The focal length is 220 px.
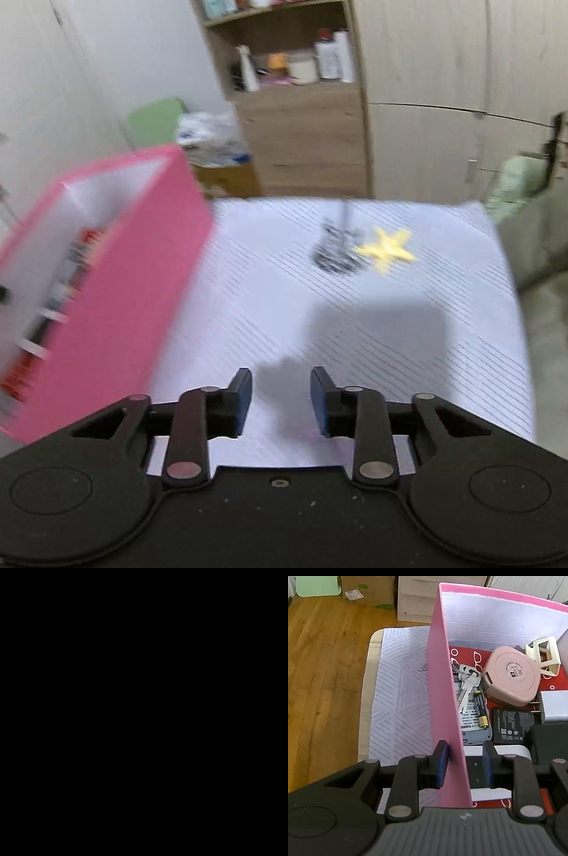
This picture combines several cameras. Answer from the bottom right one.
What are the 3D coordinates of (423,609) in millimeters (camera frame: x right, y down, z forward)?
(-37, -595, 1170)

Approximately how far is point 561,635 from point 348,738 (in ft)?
2.913

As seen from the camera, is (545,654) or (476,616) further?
(545,654)

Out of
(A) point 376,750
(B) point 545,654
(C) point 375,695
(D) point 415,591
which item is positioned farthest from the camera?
(D) point 415,591

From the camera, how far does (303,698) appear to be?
99.5cm

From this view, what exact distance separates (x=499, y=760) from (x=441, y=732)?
8.7 centimetres

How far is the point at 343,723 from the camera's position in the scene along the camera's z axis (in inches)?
38.01

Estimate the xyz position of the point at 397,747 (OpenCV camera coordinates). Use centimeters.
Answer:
(-3.2, 3.3, 23.6)

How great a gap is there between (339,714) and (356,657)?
32.1 centimetres

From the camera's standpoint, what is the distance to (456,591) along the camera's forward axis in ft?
0.697

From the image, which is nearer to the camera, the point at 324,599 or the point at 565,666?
the point at 565,666

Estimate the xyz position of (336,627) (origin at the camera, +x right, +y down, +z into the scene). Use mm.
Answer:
(-557, -495, 1173)

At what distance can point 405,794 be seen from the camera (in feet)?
0.241

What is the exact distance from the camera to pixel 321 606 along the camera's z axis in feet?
4.042

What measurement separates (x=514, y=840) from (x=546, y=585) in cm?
124.9

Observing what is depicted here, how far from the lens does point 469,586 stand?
0.677 ft

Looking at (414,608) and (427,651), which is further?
(414,608)

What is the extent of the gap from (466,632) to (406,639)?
0.275 ft

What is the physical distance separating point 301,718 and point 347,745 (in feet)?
0.922

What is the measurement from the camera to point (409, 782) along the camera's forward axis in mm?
82

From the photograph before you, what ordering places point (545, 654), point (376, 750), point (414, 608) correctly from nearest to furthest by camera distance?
point (376, 750), point (545, 654), point (414, 608)

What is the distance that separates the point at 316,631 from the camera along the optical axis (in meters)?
1.152

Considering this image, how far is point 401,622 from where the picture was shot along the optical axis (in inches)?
48.69
